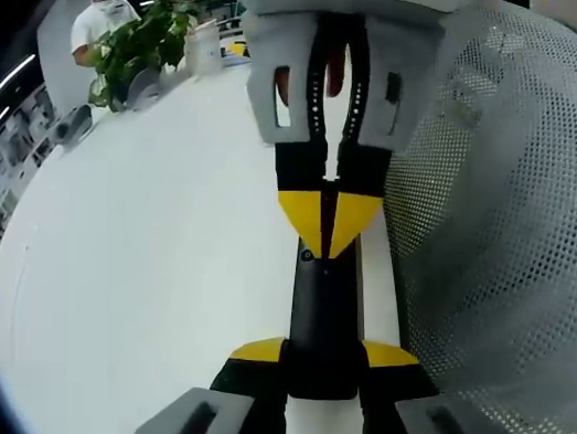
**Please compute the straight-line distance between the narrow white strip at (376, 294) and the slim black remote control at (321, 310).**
approx. 3.8 centimetres

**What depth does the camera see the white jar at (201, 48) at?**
approx. 42.9 centimetres

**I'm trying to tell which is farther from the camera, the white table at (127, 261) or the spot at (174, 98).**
the spot at (174, 98)

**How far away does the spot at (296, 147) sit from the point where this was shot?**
approx. 10.4 centimetres

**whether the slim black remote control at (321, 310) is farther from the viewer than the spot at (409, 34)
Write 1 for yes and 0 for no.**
1

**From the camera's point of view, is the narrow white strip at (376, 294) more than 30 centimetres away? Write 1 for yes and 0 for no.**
0

